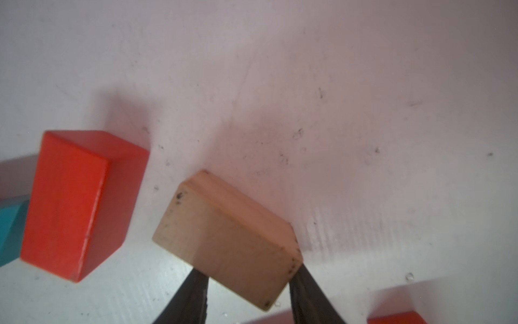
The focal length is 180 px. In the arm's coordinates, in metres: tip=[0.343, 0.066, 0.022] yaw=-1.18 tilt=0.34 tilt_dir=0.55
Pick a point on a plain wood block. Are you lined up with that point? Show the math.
Plain wood block: pixel (224, 238)
Going straight down, the gripper lands at: (252, 265)
Gap right in the picture ≈ -0.010 m
Gap up in the picture ≈ 0.025 m
Picture right, in the arm's axes = (cos(yaw), sin(yaw)) = (cos(-1.18), sin(-1.18)) = (0.381, -0.925)
Picture up, in the arm's axes = (-sin(yaw), cos(yaw)) = (0.925, 0.381)
Move = gap right * picture right + gap up * picture up = -0.010 * (0.381, -0.925) + 0.025 * (0.925, 0.381) = (0.019, 0.019) m
Target = tip + move = (0.343, 0.066) + (0.019, 0.019) = (0.362, 0.085) m
Length of the move = sqrt(0.019^2 + 0.019^2) = 0.027 m
Lined up (within 0.02 m)? 0.027 >= 0.02, so no
